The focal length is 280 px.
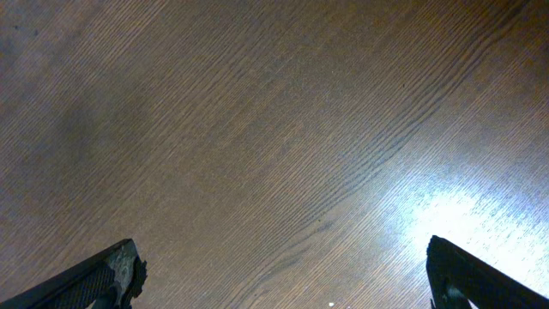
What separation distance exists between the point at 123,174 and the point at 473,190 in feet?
1.21

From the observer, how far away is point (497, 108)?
0.972 ft

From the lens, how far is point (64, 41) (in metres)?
0.28

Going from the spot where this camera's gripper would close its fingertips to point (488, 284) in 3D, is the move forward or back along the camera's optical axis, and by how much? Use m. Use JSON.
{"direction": "back", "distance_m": 0.031}

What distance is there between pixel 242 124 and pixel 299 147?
6.4 centimetres

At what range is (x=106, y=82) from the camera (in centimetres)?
28.0

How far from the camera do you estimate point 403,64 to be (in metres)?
0.29

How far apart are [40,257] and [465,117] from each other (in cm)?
46.4

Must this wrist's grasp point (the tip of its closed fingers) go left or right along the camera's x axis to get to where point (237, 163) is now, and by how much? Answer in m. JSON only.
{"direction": "left", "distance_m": 0.035}

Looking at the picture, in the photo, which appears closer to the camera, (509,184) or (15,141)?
(15,141)

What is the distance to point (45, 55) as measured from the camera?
27.8 cm

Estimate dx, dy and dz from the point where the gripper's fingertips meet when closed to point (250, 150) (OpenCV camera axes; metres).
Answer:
(-0.022, -0.038, 0.191)

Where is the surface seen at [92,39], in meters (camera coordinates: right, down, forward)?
(-0.182, -0.115, 0.279)

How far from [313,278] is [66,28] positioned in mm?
359

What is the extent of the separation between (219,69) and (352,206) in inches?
7.78

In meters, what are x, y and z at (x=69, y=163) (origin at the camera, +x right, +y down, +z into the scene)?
(-0.205, 0.010, 0.279)

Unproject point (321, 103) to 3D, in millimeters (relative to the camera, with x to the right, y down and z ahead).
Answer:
(51, -52, 289)

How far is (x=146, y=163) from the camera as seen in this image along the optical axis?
0.28 meters

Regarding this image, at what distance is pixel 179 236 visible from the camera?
0.28 meters

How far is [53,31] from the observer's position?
0.28 meters

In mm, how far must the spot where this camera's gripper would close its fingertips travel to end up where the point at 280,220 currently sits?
196

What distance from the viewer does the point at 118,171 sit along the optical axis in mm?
281

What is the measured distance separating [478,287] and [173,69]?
0.947 feet
